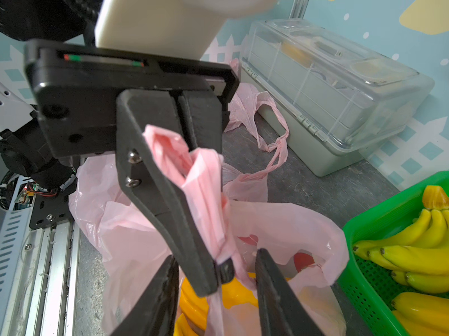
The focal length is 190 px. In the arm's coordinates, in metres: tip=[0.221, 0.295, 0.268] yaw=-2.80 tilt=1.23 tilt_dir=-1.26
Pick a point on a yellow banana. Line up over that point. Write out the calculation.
Yellow banana: at (438, 317)
Where the gripper would land: (215, 270)
Error right in the image: about 0.292 m
Error up in the image: about 0.007 m (measured parallel to the ground, though from here the point appears below the landing spot)
Image right, in the arm's axes = (cos(yaw), sin(yaw)) = (cos(-2.80), sin(-2.80)) = (-0.942, -0.335)
Image up, in the arm's axes = (-sin(yaw), cos(yaw)) = (0.335, -0.942)
Move = error right * image right + error up * image up = 0.292 * (-0.942, -0.335) + 0.007 * (0.335, -0.942) = (-0.273, -0.104) m
Goal = tip + move = (0.221, 0.295) + (-0.273, -0.104) = (-0.052, 0.191) m
Distance to move = sqrt((-0.273)^2 + (-0.104)^2) = 0.292 m
Already lined up (within 0.02 m)? 0.292 >= 0.02, so no
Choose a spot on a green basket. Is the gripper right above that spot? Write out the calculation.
Green basket: at (367, 284)
Where the gripper would land: (215, 270)
Error right in the image: about 0.214 m
Error up in the image: about 0.037 m (measured parallel to the ground, though from here the point appears below the landing spot)
Image right, in the arm's axes = (cos(yaw), sin(yaw)) = (cos(-2.80), sin(-2.80)) = (-0.942, -0.335)
Image up, in the arm's axes = (-sin(yaw), cos(yaw)) = (0.335, -0.942)
Move = error right * image right + error up * image up = 0.214 * (-0.942, -0.335) + 0.037 * (0.335, -0.942) = (-0.189, -0.107) m
Goal = tip + move = (0.221, 0.295) + (-0.189, -0.107) = (0.032, 0.188) m
Distance to move = sqrt((-0.189)^2 + (-0.107)^2) = 0.217 m
Lined up (within 0.02 m)? 0.217 >= 0.02, so no
